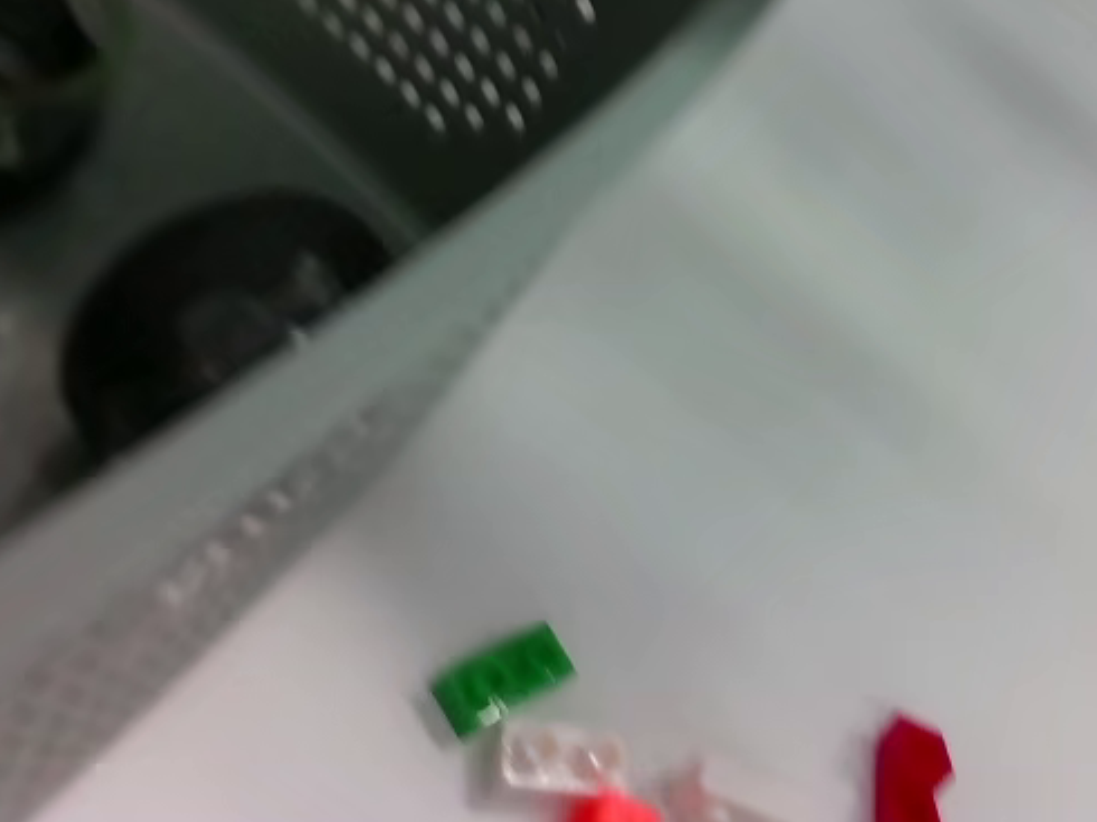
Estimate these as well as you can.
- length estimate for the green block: 31 mm
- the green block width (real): 14 mm
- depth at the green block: 320 mm
